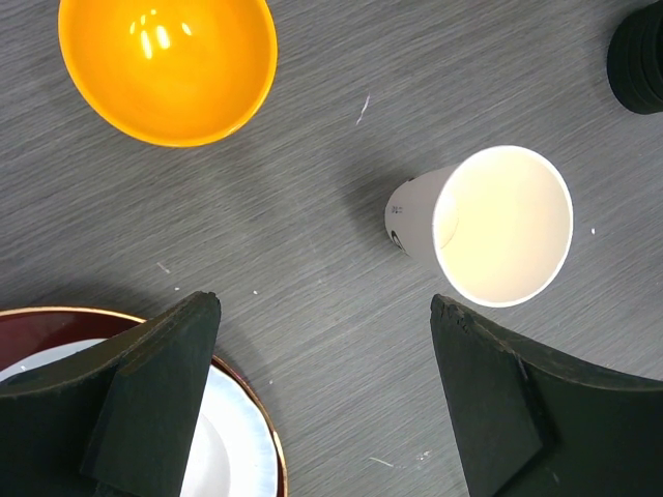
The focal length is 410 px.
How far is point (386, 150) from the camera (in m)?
0.314
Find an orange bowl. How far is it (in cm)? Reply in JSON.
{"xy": [178, 72], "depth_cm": 25.8}
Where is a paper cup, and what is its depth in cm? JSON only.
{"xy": [487, 222], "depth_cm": 28.3}
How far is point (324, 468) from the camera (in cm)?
33.9
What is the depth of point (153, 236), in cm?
28.4
